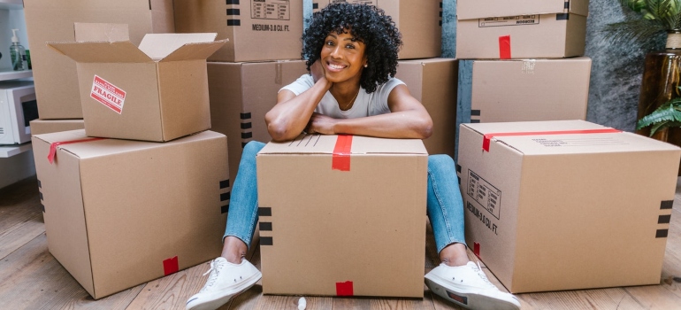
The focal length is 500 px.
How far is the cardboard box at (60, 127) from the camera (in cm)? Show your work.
Endpoints: (30, 128), (83, 121)
Real size ≈ 19.5 cm
Size in pixels = √((83 − 30)² + (128 − 121)²) = 53 px
Depth = focal length × real size ÷ size in pixels = 500 × 19.5 ÷ 53 = 184.0 cm
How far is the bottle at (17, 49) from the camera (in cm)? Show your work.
Endpoints: (14, 28), (20, 70)
Real size ≈ 19.4 cm
Size in pixels = √((20 − 14)² + (70 − 28)²) = 42 px
Depth = focal length × real size ÷ size in pixels = 500 × 19.4 ÷ 42 = 231.0 cm
